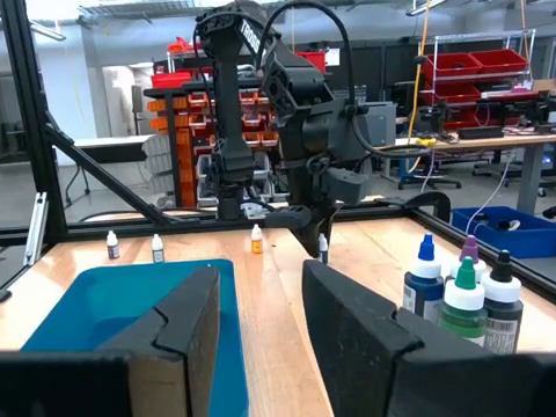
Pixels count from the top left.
1. If a plan requires the white cap seen at x=503, y=291 to be left of the gripper in the camera view, is that requirement met?
no
2. Measured horizontally, which side edge of the photo is a shorter distance from the bottle seen at x=461, y=312: left or right?
right
3. If this photo were rotated 180 degrees, which side would the white cap seen at x=503, y=291 be on, right or left?
left
4. Which direction, left or right, do you sweep the bottle seen at x=461, y=312 to get it closer to the gripper, as the camera sees it?
left
